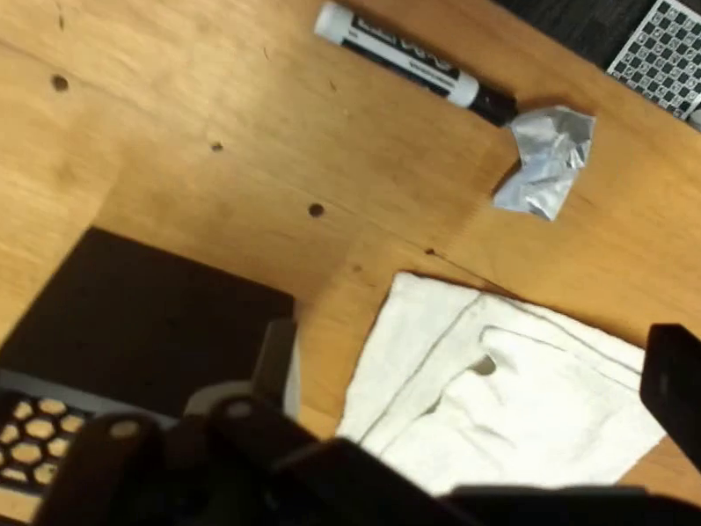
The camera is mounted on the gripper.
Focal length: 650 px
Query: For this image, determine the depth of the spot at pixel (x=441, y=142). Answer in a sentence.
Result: The camera sees the spot at pixel (x=441, y=142) at a depth of 14.8 in.
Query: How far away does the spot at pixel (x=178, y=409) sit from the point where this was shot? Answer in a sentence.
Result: The photo places the spot at pixel (x=178, y=409) at a depth of 11.3 in.
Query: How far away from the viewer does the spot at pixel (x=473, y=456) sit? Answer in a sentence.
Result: The distance from the camera to the spot at pixel (x=473, y=456) is 19.7 in.
